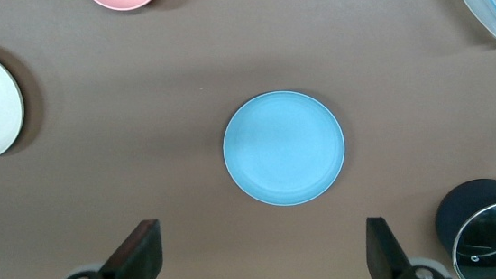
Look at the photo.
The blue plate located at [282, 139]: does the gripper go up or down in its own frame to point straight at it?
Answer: down
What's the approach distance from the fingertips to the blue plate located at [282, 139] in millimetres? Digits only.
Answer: 425
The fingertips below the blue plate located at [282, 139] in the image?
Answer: yes
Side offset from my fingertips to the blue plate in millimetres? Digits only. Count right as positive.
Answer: 6
